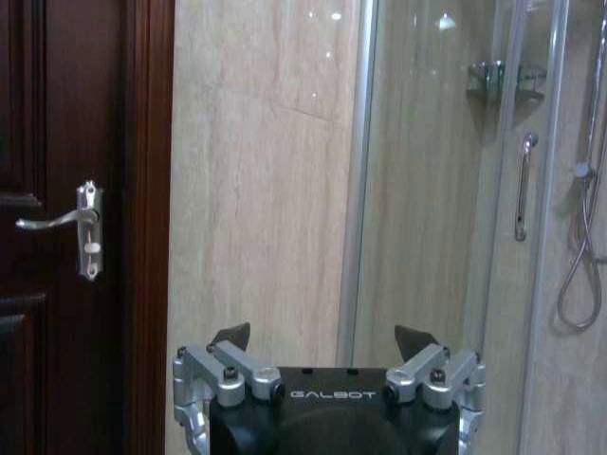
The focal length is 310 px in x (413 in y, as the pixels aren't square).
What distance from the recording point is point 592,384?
1.106 m

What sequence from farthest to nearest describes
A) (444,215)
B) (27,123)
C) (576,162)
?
(576,162)
(444,215)
(27,123)

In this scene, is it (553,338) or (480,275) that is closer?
(480,275)

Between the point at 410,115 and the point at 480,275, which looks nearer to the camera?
the point at 480,275

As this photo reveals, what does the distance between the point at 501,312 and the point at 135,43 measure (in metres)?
0.822

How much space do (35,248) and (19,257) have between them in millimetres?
25

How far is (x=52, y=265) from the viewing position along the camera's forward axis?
598 millimetres

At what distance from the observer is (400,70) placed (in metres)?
0.863

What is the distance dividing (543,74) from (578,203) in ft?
2.533

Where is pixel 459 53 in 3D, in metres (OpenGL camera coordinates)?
(0.348, 0.303, -0.714)

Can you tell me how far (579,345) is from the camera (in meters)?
1.130

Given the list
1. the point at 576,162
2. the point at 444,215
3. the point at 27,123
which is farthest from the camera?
the point at 576,162

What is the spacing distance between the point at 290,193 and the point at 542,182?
542 mm

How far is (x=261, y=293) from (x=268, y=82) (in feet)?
1.268

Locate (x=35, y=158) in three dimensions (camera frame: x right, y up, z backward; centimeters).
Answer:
(-51.0, 9.6, -57.1)

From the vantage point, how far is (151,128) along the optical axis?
0.585 metres

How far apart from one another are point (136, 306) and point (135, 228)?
0.114 metres

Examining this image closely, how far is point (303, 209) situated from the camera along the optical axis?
82.9 centimetres

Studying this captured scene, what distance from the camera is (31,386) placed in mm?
592

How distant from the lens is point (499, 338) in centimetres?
64.3

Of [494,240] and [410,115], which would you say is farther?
[410,115]

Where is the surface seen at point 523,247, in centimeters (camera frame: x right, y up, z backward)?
(42.7, -3.0, -61.5)

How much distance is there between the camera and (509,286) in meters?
0.629
